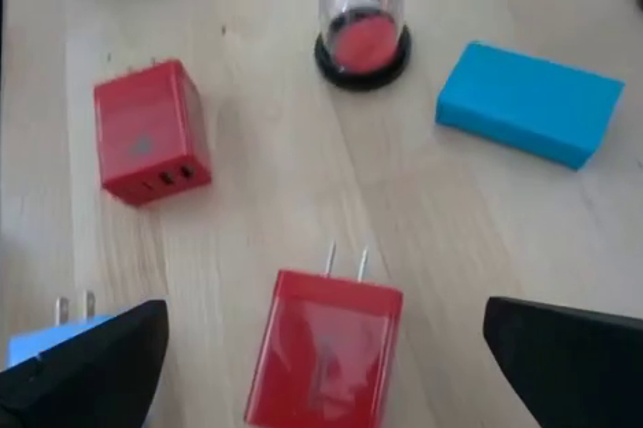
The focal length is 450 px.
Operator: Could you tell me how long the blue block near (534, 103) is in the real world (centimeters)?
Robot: 6.2 centimeters
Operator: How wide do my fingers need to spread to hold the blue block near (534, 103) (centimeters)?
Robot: 3.6 centimeters
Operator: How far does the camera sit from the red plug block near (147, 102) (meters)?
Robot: 0.203 meters
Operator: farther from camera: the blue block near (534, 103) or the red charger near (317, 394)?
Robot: the blue block
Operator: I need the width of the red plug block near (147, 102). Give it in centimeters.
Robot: 4.8 centimeters
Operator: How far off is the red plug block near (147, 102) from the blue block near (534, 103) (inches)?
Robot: 6.5 inches
